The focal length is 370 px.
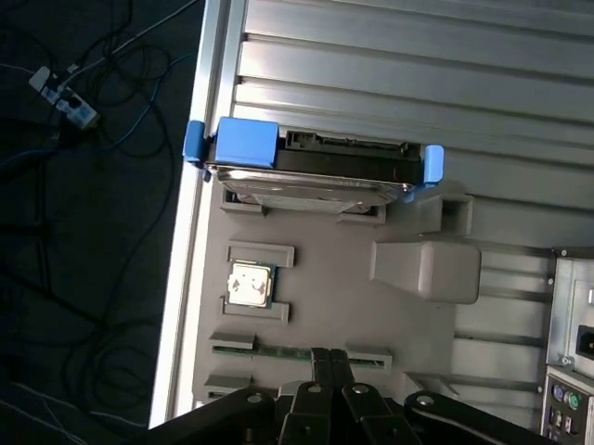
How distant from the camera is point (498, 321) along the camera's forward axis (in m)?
0.320

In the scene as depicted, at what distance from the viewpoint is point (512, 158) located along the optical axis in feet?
1.066

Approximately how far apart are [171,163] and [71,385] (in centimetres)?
74.9

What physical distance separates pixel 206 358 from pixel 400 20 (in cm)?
34.1

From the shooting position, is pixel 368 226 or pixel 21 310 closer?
pixel 368 226

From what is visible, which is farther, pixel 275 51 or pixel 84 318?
pixel 84 318

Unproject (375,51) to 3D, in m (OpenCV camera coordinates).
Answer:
(0.070, -0.156, 0.325)

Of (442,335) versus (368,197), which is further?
(442,335)

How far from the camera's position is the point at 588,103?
0.326 meters

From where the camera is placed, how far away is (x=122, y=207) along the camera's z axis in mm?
1123

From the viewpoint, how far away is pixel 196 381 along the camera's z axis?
0.310m

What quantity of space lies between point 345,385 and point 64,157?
1.274m

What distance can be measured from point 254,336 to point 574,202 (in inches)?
12.00

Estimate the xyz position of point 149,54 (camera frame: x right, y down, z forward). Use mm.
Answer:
(-461, -542, 1142)

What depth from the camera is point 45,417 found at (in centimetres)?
111.9

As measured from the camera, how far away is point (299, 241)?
1.023 feet

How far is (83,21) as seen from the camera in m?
1.139

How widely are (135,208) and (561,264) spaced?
3.578 ft

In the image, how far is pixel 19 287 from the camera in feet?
3.664

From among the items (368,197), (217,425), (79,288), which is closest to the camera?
(217,425)

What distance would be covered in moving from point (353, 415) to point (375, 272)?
8.52 inches

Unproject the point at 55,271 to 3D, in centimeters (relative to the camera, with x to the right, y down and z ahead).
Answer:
(-74.1, 13.6, 111.5)

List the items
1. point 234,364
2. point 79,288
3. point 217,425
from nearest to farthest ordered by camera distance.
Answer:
point 217,425
point 234,364
point 79,288
